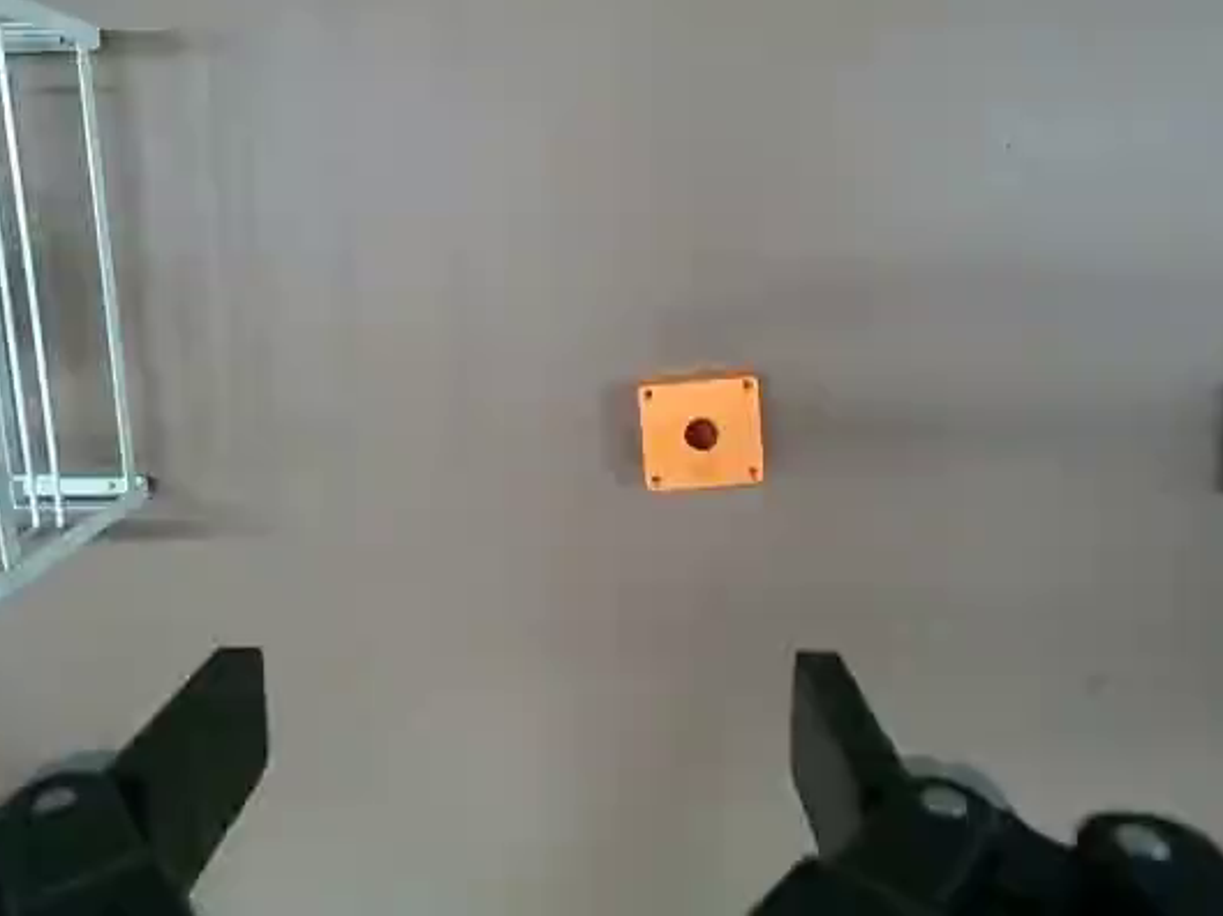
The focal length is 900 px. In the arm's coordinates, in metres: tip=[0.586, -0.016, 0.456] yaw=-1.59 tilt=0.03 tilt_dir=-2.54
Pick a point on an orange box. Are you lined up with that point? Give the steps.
Orange box: at (703, 419)
Where the gripper would land: (570, 347)
Error right in the image ≈ 0.088 m
Error up in the image ≈ -0.045 m
Image right, in the arm's axes = (cos(yaw), sin(yaw)) = (cos(-1.59), sin(-1.59)) = (-0.019, -1.000)
Image up, in the arm's axes = (-sin(yaw), cos(yaw)) = (1.000, -0.019)
Move = error right * image right + error up * image up = 0.088 * (-0.019, -1.000) + (-0.045) * (1.000, -0.019) = (-0.047, -0.087) m
Target = tip + move = (0.586, -0.016) + (-0.047, -0.087) = (0.539, -0.103) m
Length of the move = sqrt((-0.047)^2 + (-0.087)^2) = 0.099 m
Lined up (within 0.02 m)? 0.099 >= 0.02, so no
